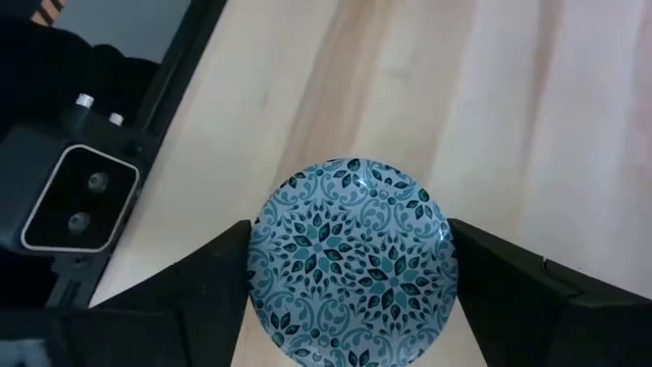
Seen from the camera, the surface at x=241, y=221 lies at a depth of 0.103 m.
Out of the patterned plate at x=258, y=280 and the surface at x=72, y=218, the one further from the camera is the surface at x=72, y=218.
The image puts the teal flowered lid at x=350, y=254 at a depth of 0.092 m.
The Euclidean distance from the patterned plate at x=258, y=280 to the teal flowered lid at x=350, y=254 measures 0.026 m.
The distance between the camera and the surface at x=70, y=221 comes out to 0.131 m.
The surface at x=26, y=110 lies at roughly 0.179 m from the camera.
